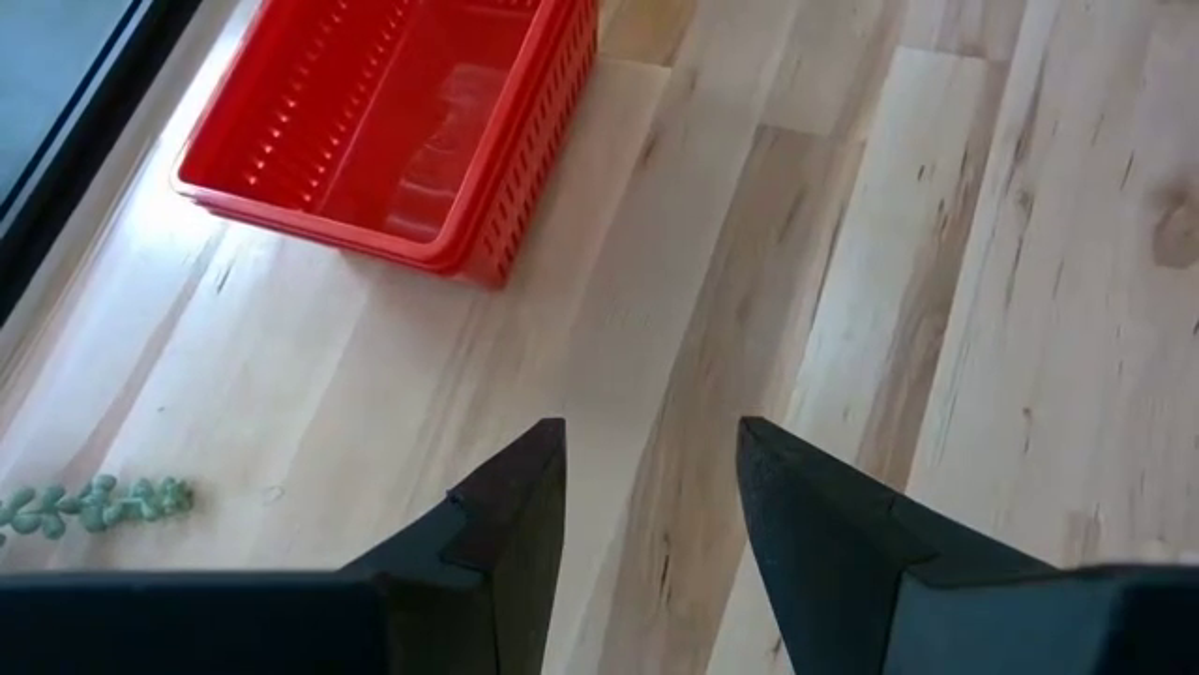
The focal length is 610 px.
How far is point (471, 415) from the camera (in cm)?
24.1
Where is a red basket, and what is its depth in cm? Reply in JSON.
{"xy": [371, 147], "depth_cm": 26.8}
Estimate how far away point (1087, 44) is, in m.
0.239
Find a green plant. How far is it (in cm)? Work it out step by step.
Position in the image: (34, 512)
Opposite edges: (91, 480), (100, 530)
Span in the image = sqrt((100 - 91)**2 + (530 - 480)**2) = 51 px
Physical span ~ 2.1 cm
Depth = focal length * physical span / span in the image = 610 * 2.1 / 51 = 25.1 cm
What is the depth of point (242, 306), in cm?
27.6
